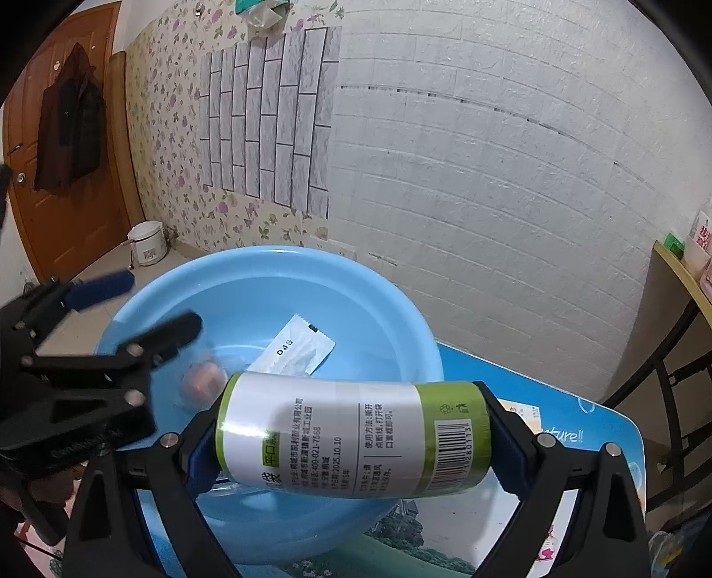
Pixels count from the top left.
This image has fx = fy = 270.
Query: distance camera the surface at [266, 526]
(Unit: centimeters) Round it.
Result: ~9 cm.
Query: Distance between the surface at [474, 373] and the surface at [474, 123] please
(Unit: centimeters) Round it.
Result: ~52 cm.
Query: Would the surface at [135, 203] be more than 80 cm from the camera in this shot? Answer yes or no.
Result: Yes.
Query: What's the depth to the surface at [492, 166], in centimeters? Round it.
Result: ~50 cm.
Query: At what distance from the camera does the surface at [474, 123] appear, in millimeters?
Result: ~459 mm.
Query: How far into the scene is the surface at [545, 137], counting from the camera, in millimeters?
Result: ~393 mm.
